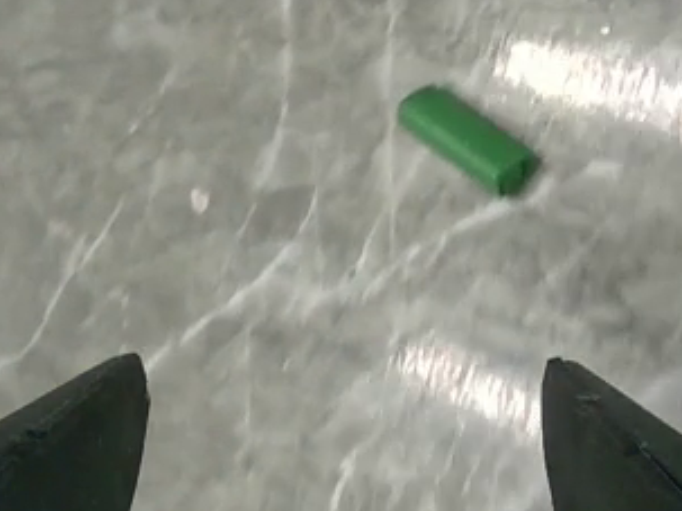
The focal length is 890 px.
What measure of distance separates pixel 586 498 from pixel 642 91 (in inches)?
3.77

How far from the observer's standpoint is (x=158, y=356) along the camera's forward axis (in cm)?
27.2

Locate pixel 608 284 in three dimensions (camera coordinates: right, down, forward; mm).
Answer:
(57, 6, 185)

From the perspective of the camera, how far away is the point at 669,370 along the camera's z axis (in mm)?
178

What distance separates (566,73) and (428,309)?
63 mm

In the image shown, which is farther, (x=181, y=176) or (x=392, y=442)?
(x=181, y=176)

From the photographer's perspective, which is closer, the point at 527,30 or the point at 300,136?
the point at 527,30

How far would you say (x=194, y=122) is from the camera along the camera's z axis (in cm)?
25.6

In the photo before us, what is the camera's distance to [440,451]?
213 mm

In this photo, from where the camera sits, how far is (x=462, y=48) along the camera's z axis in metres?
0.202

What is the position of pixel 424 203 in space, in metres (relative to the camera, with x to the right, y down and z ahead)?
(0.020, -0.012, 0.211)

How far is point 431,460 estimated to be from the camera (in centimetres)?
21.5

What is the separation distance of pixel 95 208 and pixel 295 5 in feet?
0.325

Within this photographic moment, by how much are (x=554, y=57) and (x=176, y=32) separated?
4.64 inches

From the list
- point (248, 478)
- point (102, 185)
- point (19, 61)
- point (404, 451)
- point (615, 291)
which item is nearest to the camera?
point (615, 291)

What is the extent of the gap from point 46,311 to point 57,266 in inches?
0.68

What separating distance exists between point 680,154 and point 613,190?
0.61 inches

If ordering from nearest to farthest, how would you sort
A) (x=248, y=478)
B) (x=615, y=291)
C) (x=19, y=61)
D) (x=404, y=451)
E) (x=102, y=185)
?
(x=615, y=291) < (x=404, y=451) < (x=248, y=478) < (x=102, y=185) < (x=19, y=61)

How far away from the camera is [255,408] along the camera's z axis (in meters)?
0.248

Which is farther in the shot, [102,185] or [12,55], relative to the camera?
[12,55]

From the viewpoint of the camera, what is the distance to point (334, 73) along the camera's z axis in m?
0.225

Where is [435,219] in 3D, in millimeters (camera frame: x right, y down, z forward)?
(22, -8, 210)

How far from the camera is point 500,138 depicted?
19.2cm
